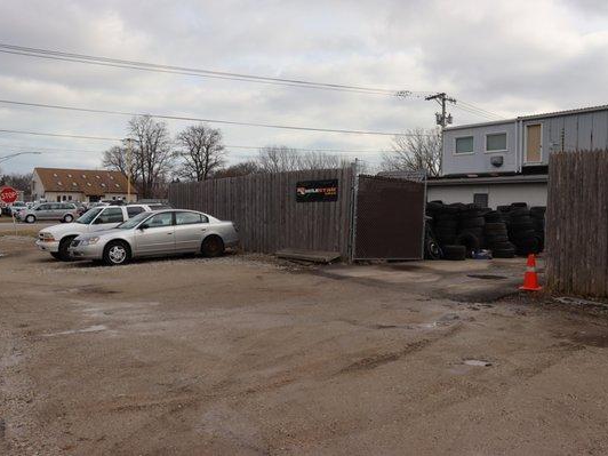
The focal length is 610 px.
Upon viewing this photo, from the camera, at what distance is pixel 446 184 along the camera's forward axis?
28.8 metres

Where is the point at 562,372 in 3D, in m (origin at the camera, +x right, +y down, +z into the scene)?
(2.46, 1.37, 5.83)

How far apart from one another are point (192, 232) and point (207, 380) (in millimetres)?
11434

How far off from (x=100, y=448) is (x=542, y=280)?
32.1ft

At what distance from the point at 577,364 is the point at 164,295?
22.5 ft

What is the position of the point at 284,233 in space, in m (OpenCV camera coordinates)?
(-0.56, 0.16, 17.17)

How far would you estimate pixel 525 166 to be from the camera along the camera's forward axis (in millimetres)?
29221

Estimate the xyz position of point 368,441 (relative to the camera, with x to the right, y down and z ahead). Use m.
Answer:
(0.44, 1.47, 4.20)

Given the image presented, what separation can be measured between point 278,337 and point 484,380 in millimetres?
2597

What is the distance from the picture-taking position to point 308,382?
5.56 meters

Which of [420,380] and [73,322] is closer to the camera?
[420,380]

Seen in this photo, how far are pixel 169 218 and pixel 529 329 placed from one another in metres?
11.2

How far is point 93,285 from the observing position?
477 inches

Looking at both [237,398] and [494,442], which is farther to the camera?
[237,398]

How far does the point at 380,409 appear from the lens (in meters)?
4.82

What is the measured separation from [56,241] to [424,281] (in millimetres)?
10497

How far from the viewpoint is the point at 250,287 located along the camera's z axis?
11462mm

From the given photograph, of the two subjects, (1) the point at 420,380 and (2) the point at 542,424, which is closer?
(2) the point at 542,424

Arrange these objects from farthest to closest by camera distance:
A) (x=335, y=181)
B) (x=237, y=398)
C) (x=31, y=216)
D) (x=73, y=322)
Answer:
(x=31, y=216) > (x=335, y=181) > (x=73, y=322) > (x=237, y=398)

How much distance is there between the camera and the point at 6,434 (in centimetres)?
434

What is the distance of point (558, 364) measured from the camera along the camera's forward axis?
20.0 ft

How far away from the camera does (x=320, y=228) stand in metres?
15.9

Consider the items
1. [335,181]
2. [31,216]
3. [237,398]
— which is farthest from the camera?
[31,216]
